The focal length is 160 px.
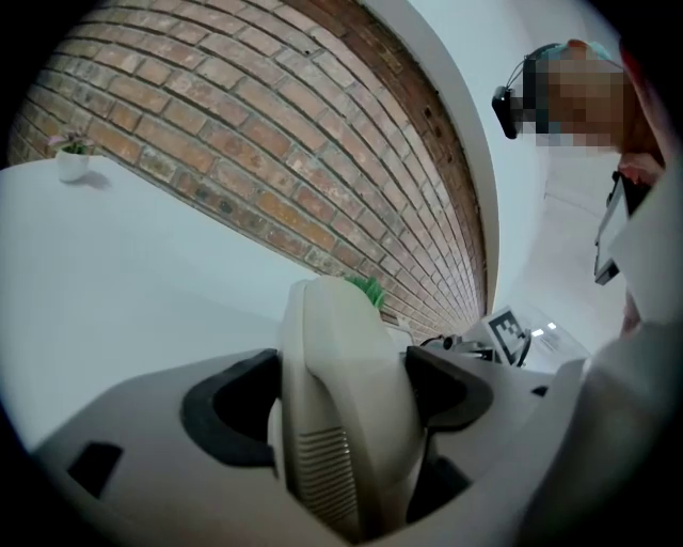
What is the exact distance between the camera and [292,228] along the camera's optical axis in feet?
1.242

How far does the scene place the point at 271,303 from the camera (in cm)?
27.2

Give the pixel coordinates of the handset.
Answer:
(343, 427)

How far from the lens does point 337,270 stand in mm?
495

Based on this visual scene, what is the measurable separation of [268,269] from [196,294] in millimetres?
159

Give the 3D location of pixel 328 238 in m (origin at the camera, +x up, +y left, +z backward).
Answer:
(0.089, 0.037, -0.431)

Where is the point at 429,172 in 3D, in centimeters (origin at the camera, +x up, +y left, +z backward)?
(33.1, -29.2, -45.1)

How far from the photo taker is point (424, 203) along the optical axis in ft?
1.658

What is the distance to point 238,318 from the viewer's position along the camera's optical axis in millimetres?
206

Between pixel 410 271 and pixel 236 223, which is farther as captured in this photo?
pixel 410 271

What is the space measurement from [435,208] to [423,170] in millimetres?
165

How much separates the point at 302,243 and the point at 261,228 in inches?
4.22

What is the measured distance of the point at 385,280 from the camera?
2.010 ft

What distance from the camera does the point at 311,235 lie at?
0.408 m

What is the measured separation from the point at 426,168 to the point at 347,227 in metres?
0.336

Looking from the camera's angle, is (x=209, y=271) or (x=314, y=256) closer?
(x=209, y=271)

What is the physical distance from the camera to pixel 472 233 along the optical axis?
28.83 inches

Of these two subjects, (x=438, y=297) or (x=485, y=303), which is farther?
(x=485, y=303)
